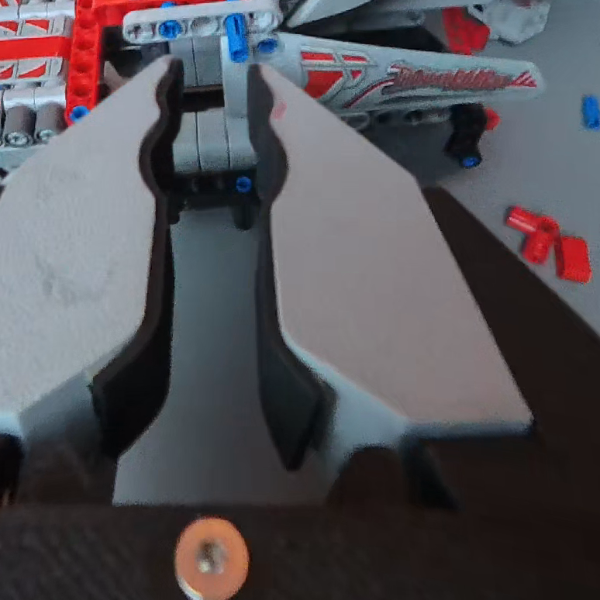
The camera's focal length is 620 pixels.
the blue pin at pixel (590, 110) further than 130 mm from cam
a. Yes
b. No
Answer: a. Yes
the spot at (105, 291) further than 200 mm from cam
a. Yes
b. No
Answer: b. No
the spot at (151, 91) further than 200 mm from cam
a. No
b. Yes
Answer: a. No
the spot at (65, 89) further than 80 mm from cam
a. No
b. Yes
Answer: b. Yes
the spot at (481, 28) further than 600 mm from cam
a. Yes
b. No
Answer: b. No
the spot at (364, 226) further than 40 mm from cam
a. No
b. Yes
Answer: b. Yes
